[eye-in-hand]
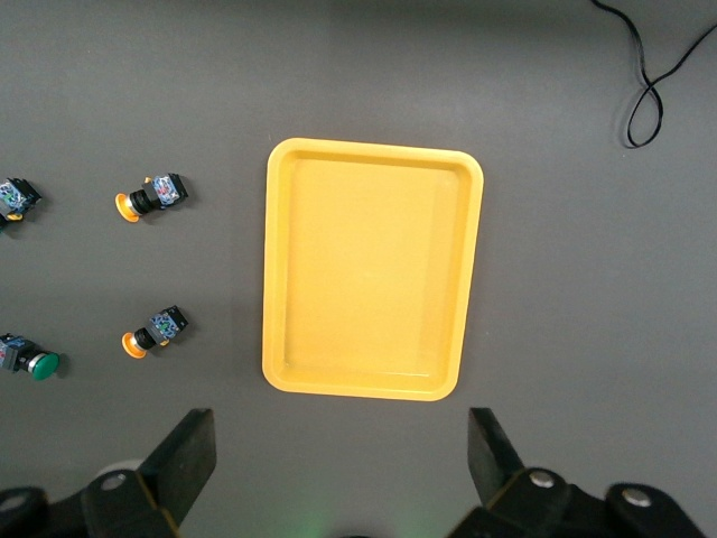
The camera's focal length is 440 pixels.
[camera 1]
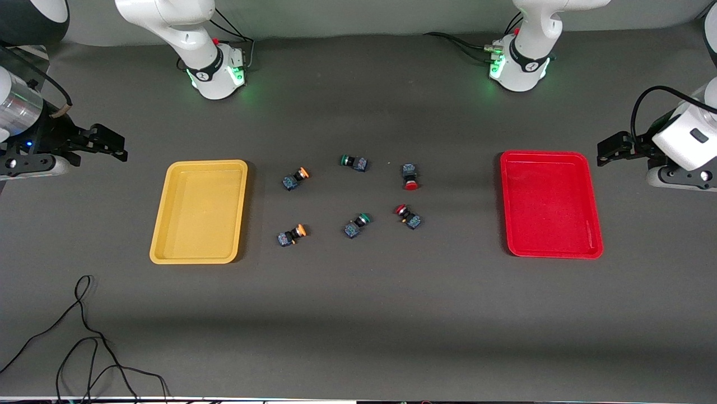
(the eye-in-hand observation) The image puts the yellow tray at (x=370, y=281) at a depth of 58.5 cm.
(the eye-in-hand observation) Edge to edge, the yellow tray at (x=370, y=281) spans 26.8 cm.
